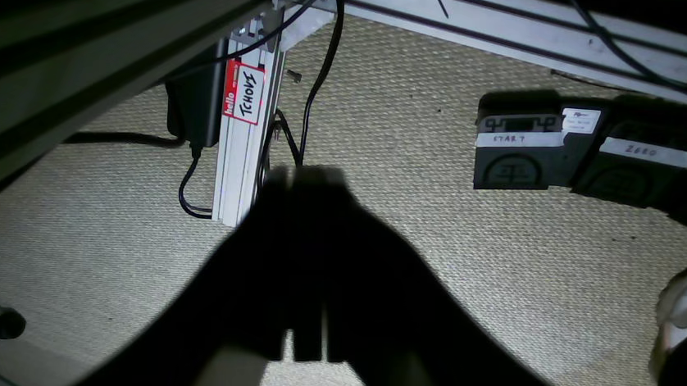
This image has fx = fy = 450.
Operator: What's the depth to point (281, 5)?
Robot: 46.9 centimeters
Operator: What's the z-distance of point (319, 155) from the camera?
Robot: 66.2 centimeters
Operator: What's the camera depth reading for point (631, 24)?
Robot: 46.3 centimeters
